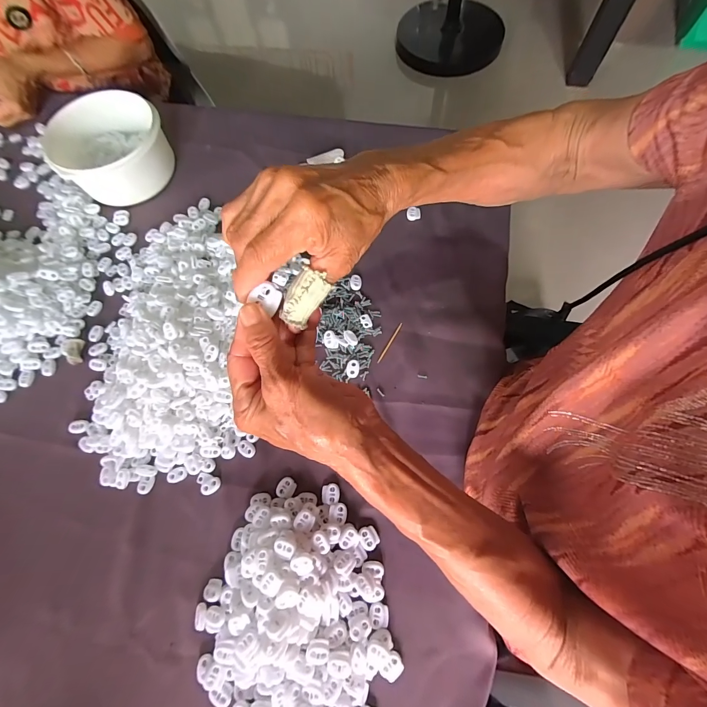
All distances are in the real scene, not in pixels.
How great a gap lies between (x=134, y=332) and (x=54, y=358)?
13.0 centimetres

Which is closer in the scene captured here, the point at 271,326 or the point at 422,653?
the point at 271,326

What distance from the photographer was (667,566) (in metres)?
0.177

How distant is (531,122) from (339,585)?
1.474 feet

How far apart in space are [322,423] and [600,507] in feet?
0.659

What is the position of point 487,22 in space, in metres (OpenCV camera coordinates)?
(0.524, -1.296, 1.340)

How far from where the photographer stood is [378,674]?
0.322m

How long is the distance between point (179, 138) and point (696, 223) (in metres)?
0.656

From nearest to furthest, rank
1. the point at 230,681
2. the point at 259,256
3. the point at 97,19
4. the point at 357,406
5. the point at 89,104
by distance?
the point at 259,256 < the point at 357,406 < the point at 230,681 < the point at 89,104 < the point at 97,19

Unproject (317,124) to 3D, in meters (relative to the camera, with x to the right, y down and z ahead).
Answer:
(-0.060, -0.381, 0.570)

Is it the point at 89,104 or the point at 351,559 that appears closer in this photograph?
the point at 351,559

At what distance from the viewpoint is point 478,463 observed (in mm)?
362

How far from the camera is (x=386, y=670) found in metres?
0.320

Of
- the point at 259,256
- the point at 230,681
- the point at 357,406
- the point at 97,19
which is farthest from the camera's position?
the point at 97,19

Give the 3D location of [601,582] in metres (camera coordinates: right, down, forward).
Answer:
(0.147, 0.136, 0.203)

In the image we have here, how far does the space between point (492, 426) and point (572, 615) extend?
0.174m

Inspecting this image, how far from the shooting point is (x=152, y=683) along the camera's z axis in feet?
1.073

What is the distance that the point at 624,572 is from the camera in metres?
0.196

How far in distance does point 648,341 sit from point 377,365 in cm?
26.6

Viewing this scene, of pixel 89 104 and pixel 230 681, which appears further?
pixel 89 104

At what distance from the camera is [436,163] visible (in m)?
0.243

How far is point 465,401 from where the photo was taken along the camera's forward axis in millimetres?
409

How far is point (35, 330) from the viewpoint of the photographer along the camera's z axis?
0.443 meters
